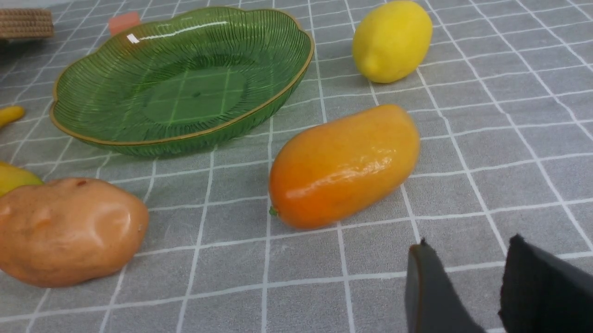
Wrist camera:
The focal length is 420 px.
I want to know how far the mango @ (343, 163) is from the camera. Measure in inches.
About 9.9 inches
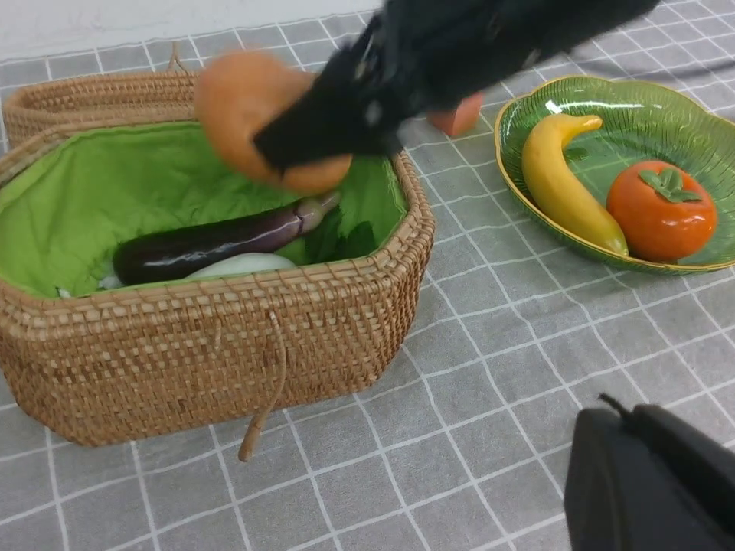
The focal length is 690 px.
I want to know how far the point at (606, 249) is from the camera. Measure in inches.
About 22.0 inches
